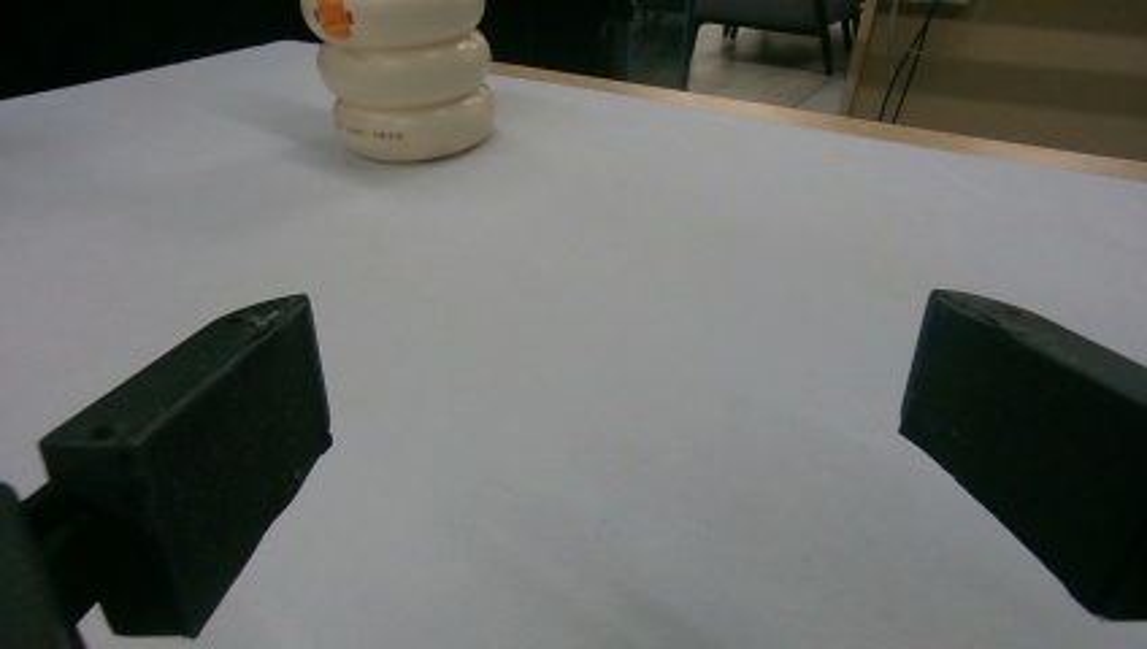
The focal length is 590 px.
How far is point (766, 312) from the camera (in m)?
0.231
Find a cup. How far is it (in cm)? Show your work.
Pixel: (404, 82)
Opposite edges: (325, 81), (485, 81)
Size in pixels = 485 − 325 = 160 px
Physical size ≈ 9.2 cm
Depth = focal length × physical size / size in pixels = 590 × 9.2 / 160 = 33.9 cm
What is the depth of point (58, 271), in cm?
26.9
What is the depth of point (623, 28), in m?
1.562
